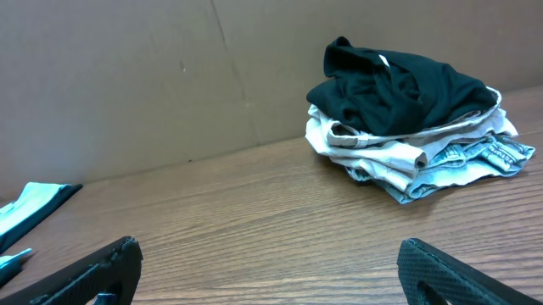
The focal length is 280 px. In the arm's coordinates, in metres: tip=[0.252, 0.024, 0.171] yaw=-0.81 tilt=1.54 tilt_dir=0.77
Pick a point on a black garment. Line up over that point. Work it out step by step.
Black garment: pixel (402, 98)
Going straight down, the gripper lands: below the picture
Error right in the picture ~ 0.152 m
Error up in the picture ~ 0.263 m
Picture right, in the arm's axes = (cos(yaw), sin(yaw)) = (cos(-0.81), sin(-0.81)) = (0.689, -0.724)
Picture up, in the arm's axes = (-sin(yaw), cos(yaw)) = (0.724, 0.689)
Move = error right * picture right + error up * picture up = 0.152 * (0.689, -0.724) + 0.263 * (0.724, 0.689) = (0.295, 0.071) m
Goal = tip + move = (0.252, 0.024) + (0.295, 0.071) = (0.547, 0.095) m
Distance to move = sqrt(0.295**2 + 0.071**2) = 0.303 m
Lined up to begin with (within 0.02 m)? 0.303 >= 0.02, so no
